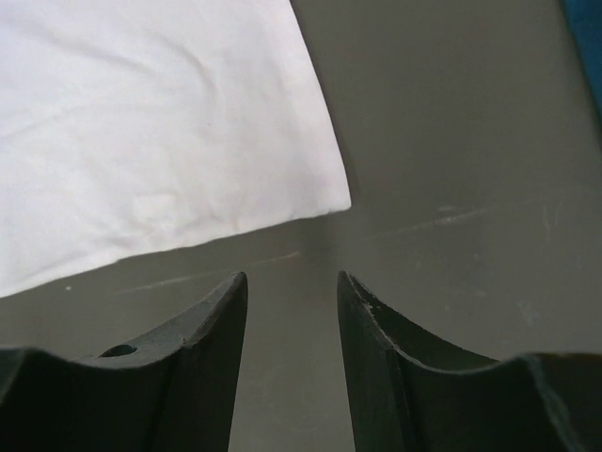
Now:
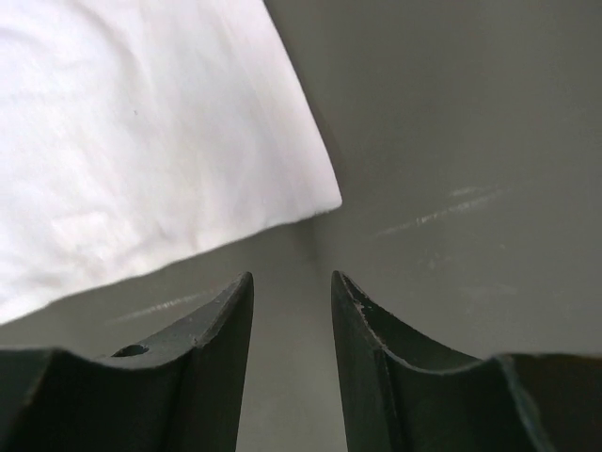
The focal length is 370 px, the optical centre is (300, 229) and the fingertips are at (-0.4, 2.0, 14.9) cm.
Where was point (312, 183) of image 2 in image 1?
[329, 188]
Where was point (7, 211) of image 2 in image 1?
[102, 186]
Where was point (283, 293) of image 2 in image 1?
[298, 275]
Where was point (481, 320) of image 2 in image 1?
[457, 317]
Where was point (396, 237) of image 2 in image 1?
[391, 239]
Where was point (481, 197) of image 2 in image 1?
[461, 214]
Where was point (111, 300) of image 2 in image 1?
[164, 264]
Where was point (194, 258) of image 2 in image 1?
[233, 237]
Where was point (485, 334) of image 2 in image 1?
[460, 330]
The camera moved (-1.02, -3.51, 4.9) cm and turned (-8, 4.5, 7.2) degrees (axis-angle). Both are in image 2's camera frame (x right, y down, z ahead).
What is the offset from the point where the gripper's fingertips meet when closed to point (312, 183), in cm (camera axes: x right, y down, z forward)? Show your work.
In image 1: (329, 188)
Lens distortion: small
With the camera's turn undone = (329, 188) rotated by (8, -4.5, -7.2) degrees = (291, 133)
Parallax in y = 133 - 183 = -50 px
Pixels from centre = 133 - 229 = -96 px
Depth = (focal length · move down - pixels from centre · move ahead) / parallax = (370 · (-3.51) - (-96) · 4.9) / (-50) = (-1298.7 - (-470.4)) / (-50) = -828.3 / (-50) = 16.6 cm
Right of the camera = (x - centre x) · depth / focal length = (312 - 300) · 16.6 / 370 = 0.5 cm
Down from the camera = (y - centre y) · depth / focal length = (183 - 229) · 16.6 / 370 = -2.1 cm
Offset = (right, down, depth) - fingertips = (0.5, -2.1, 16.6) - (-0.4, 2.0, 14.9) = (0.9, -4.1, 1.7) cm
Is that point where the fingertips would close? no
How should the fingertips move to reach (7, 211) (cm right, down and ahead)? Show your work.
In image 1: (102, 186)
Lens distortion: small
With the camera's turn undone = (102, 186) rotated by (8, -4.5, -7.2) degrees = (50, 158)
Parallax in y = 158 - 211 = -53 px
Pixels from centre = 158 - 229 = -71 px
Depth = (focal length · move down - pixels from centre · move ahead) / parallax = (370 · (-3.51) - (-71) · 4.9) / (-53) = (-1298.7 - (-347.9)) / (-53) = -950.8 / (-53) = 17.9 cm
Right of the camera ≈ -14.4 cm
Down from the camera ≈ -0.9 cm
Offset = (right, down, depth) - fingertips = (-14.4, -0.9, 17.9) - (-0.4, 2.0, 14.9) = (-14.0, -2.9, 3.0) cm
Is that point where the fingertips would close? no
